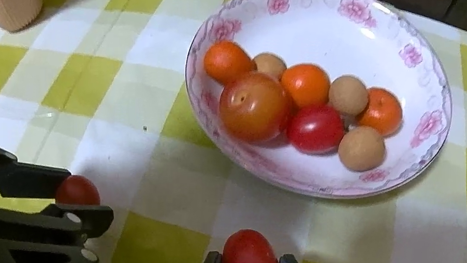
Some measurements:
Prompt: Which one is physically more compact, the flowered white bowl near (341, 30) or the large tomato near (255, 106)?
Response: The large tomato

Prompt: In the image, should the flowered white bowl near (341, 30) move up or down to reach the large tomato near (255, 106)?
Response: Down

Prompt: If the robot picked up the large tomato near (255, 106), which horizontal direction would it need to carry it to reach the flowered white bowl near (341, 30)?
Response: Right

